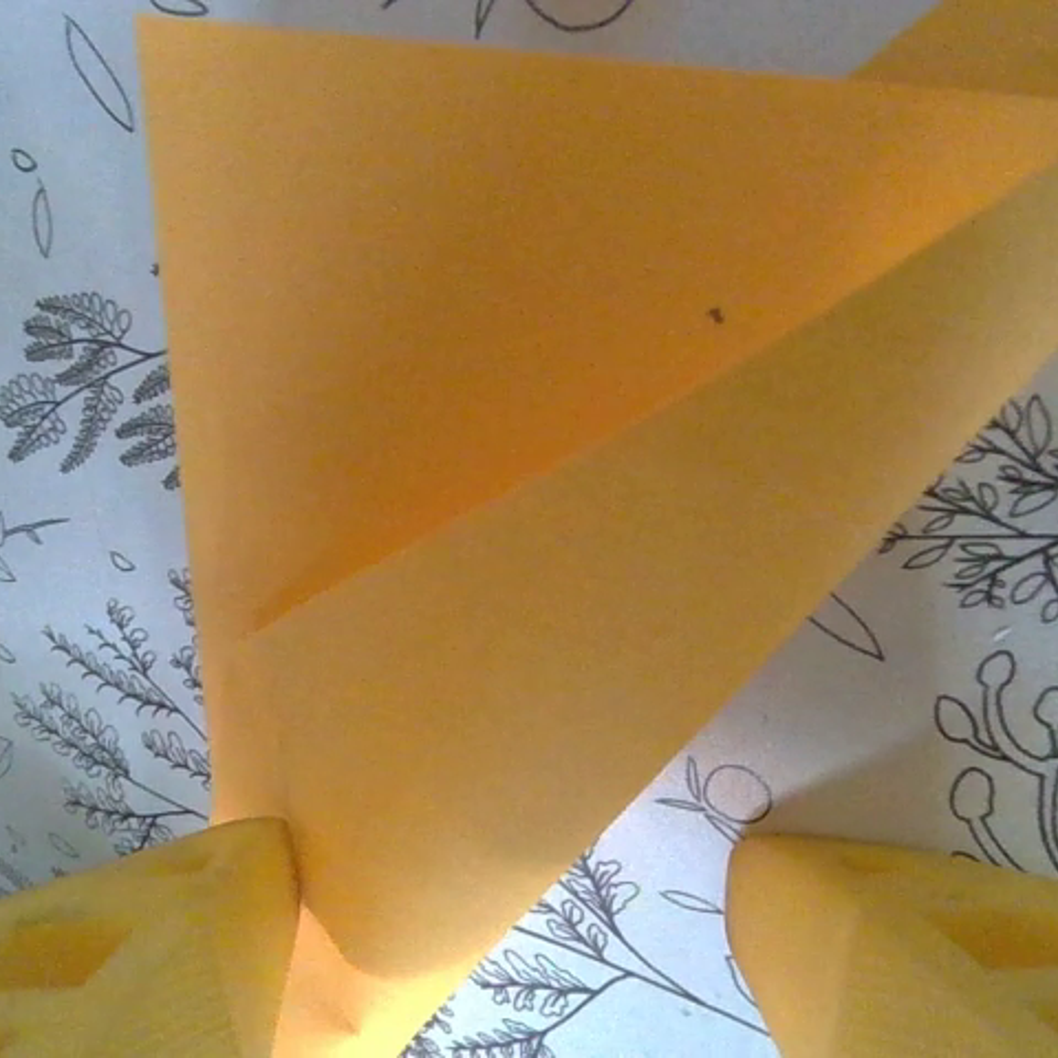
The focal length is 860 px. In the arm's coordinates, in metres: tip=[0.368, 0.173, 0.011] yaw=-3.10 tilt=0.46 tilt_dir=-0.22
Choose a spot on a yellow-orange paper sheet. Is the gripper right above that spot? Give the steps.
Yellow-orange paper sheet: pixel (547, 340)
Spot straight below the gripper: (538, 855)
Offset right in the image ≈ 0.001 m
Offset up in the image ≈ 0.054 m
Image right, in the arm's axes = (cos(yaw), sin(yaw)) = (cos(-3.10), sin(-3.10)) = (-0.999, -0.042)
Image up, in the arm's axes = (-sin(yaw), cos(yaw)) = (0.042, -0.999)
Move = offset right · image right + offset up · image up = 0.001 · (-0.999, -0.042) + 0.054 · (0.042, -0.999) = (0.001, -0.054) m
Target = tip + move = (0.368, 0.173) + (0.001, -0.054) = (0.369, 0.119) m
Distance to move = √(0.001² + (-0.054)²) = 0.054 m
Lined up (within 0.02 m)? 0.054 ≥ 0.02, so no
